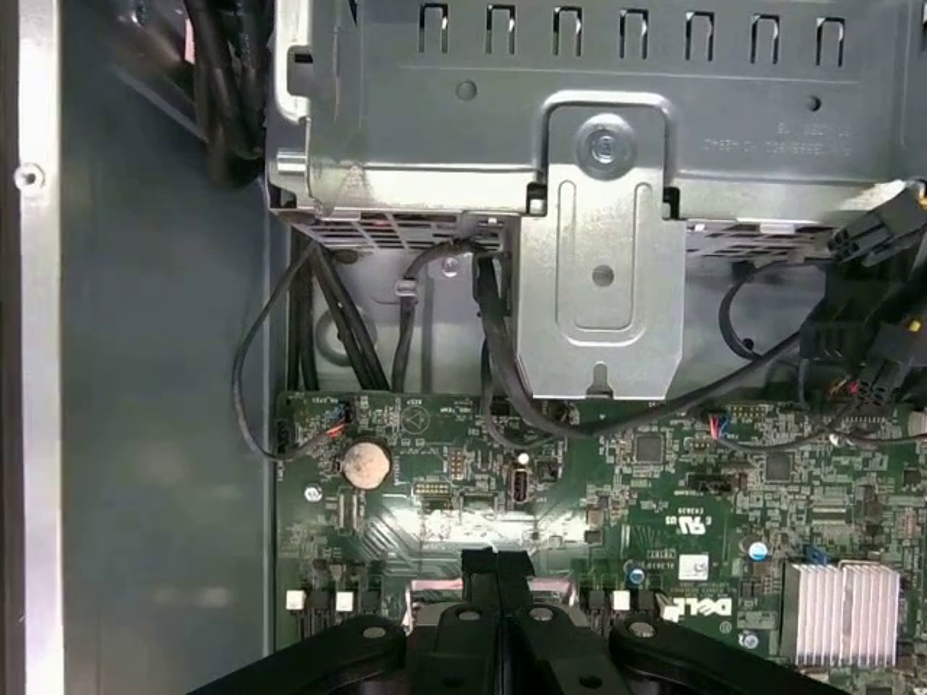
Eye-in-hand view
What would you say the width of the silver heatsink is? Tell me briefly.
Probably around 4.9 centimetres.
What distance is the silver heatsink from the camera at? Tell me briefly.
The camera is 25.0 centimetres from the silver heatsink.
